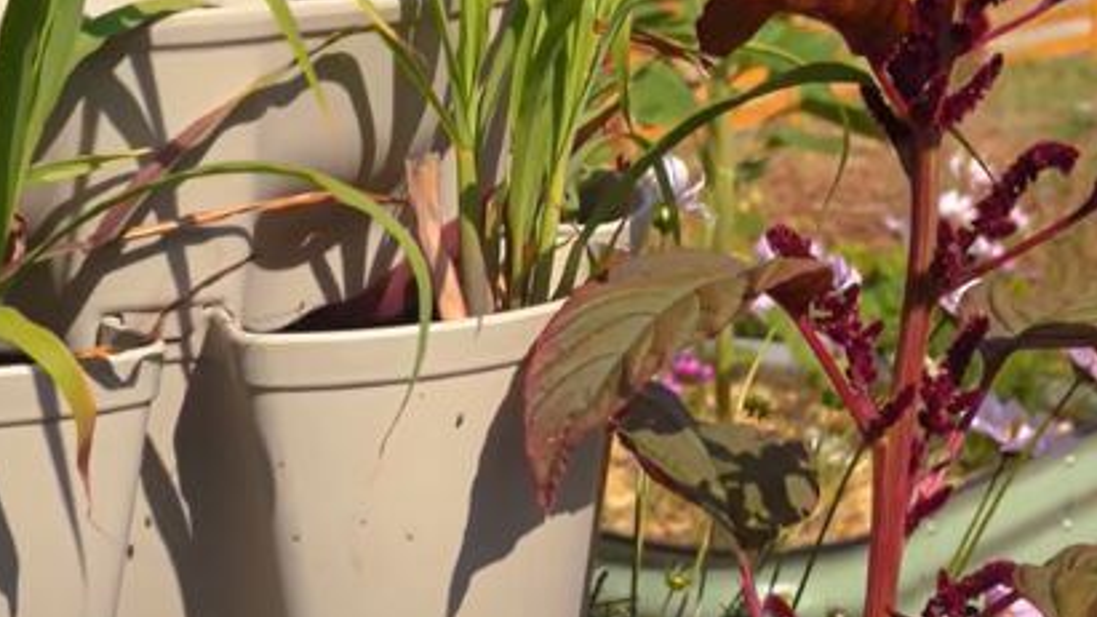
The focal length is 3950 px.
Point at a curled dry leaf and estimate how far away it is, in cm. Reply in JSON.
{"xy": [818, 4], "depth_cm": 120.1}
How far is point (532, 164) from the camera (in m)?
1.31
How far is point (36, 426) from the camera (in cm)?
120.0
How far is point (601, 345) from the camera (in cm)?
121.6
